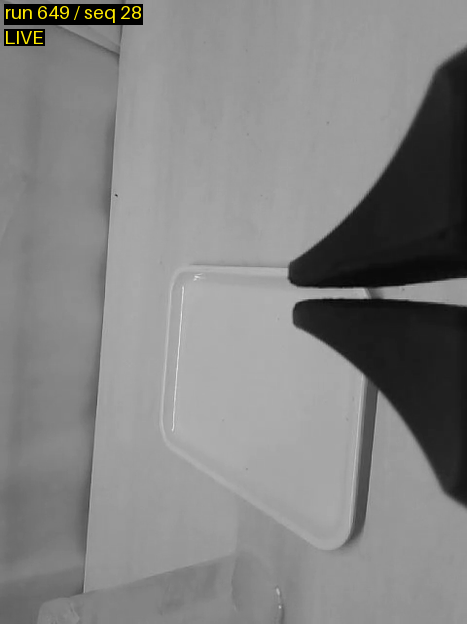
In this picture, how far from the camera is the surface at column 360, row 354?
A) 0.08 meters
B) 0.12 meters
A
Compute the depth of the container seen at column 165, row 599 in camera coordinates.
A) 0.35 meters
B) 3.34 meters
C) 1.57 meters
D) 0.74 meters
A
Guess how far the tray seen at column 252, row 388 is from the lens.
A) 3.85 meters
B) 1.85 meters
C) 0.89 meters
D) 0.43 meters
D
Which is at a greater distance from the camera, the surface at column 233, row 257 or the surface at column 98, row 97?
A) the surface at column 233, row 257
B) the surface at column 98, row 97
B
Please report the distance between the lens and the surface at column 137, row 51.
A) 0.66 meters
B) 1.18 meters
A
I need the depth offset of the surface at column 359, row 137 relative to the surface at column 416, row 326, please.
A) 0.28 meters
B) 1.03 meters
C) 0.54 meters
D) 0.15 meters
A
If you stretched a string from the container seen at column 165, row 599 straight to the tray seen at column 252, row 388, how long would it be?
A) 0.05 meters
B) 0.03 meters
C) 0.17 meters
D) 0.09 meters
C
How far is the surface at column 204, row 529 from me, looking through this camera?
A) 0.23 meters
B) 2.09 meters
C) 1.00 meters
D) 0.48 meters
D
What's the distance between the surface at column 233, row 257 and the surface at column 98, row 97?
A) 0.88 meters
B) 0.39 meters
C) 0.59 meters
B
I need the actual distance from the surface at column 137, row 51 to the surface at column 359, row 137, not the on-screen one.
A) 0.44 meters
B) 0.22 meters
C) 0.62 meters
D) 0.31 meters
A
